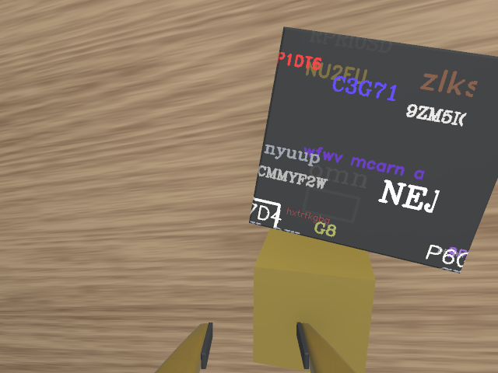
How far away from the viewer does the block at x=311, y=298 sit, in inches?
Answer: Looks like 5.1 inches.
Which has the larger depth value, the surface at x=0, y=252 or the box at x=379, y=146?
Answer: It's the surface at x=0, y=252.
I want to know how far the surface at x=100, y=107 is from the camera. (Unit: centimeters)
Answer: That's 17.7 centimeters.
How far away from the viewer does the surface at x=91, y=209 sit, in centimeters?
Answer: Roughly 19.5 centimeters from the viewpoint.
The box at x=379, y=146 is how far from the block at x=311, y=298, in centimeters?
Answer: 6.3 centimeters or so.
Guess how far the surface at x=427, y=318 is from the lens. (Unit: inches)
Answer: Approximately 6.6 inches.
